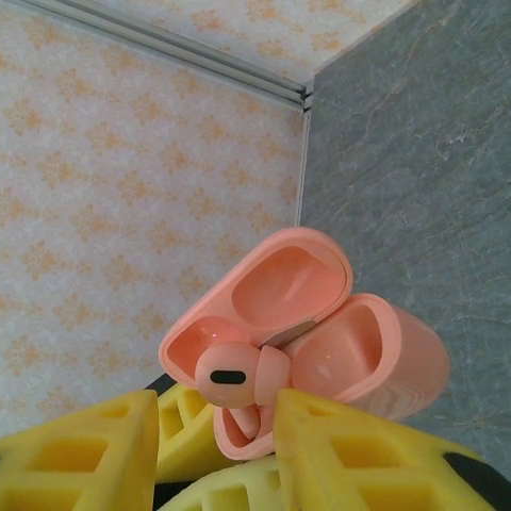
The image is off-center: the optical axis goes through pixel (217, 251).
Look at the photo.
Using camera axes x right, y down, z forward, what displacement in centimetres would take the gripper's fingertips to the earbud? 0.3, -0.6, 0.6
